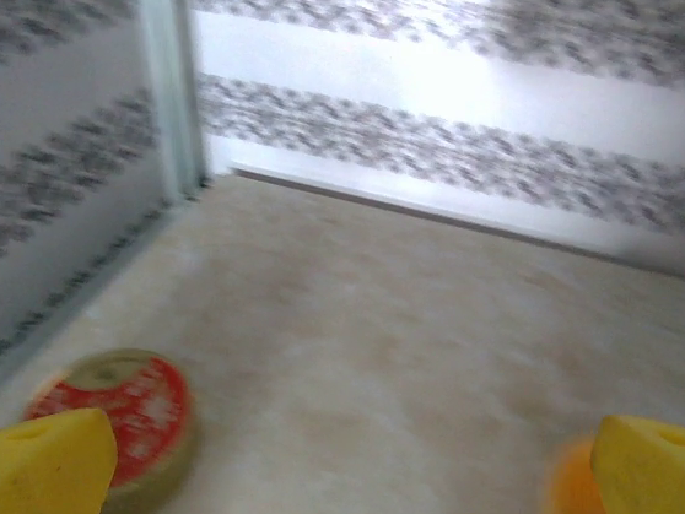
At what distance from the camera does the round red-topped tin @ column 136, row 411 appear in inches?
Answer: about 11.0 inches
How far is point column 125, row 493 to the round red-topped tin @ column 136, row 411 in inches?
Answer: about 1.8 inches
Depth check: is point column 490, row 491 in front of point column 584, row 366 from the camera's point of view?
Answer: yes
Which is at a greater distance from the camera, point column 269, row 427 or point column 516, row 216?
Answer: point column 516, row 216
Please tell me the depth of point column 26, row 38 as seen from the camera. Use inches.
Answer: about 14.0 inches
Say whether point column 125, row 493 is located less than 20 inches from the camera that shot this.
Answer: yes
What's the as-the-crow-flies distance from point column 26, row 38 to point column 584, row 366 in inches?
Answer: about 19.4 inches
